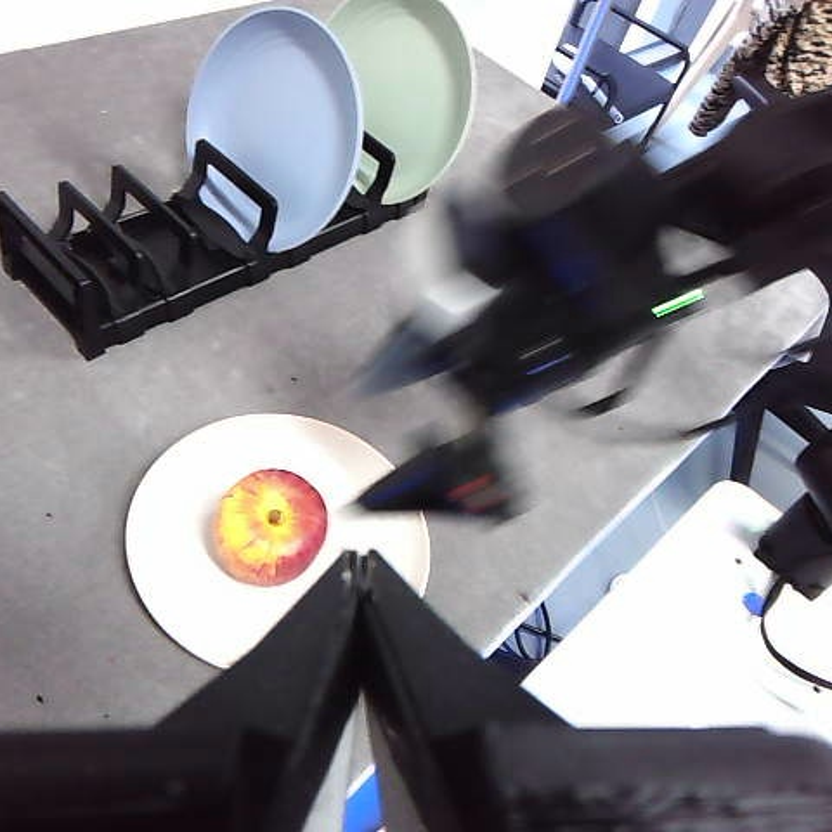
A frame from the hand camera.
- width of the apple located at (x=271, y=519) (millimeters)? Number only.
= 69
